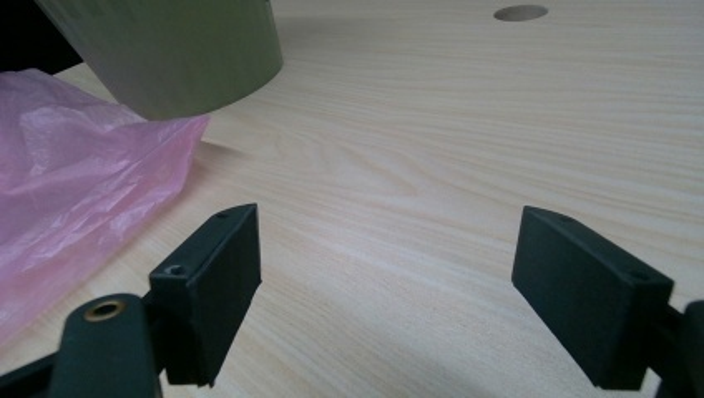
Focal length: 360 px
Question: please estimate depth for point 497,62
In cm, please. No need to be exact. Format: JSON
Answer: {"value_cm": 29}

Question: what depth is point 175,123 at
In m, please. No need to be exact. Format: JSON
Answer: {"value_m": 0.25}

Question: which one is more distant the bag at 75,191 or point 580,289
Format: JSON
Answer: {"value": "bag at 75,191"}

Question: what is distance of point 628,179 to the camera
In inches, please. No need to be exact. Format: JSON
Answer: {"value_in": 7}

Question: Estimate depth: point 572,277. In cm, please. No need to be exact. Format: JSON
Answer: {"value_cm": 8}

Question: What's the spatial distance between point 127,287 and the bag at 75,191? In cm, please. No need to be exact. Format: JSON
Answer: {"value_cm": 11}

